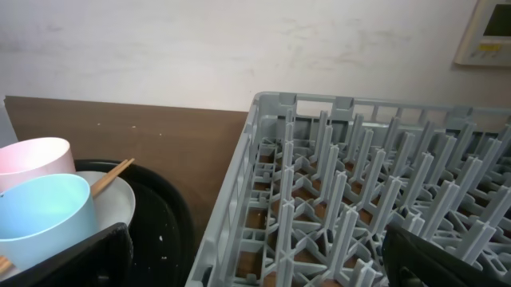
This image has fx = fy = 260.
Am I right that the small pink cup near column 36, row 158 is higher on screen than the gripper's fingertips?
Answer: Yes.
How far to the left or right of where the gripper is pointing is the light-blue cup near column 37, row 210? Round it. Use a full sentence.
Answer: Centering the tool tip on the light-blue cup near column 37, row 210 calls for a sideways translation of 8 in to the left.
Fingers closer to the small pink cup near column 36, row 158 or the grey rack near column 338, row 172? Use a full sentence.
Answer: Among the grey rack near column 338, row 172 and the small pink cup near column 36, row 158, the end effector's fingertips are closer to the grey rack.
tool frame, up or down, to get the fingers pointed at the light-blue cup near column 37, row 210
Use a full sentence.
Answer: In the gripper frame, the vertical direction toward the light-blue cup near column 37, row 210 is down.
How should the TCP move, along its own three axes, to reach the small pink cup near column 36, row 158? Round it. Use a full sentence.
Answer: The TCP reaches the small pink cup near column 36, row 158 after a tool-frame translation of 10 in to the left, 3 in down and 8 in forward.
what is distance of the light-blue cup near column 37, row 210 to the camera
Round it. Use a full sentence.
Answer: The depth of the light-blue cup near column 37, row 210 is 10 in.
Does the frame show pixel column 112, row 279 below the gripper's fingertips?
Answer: Yes.
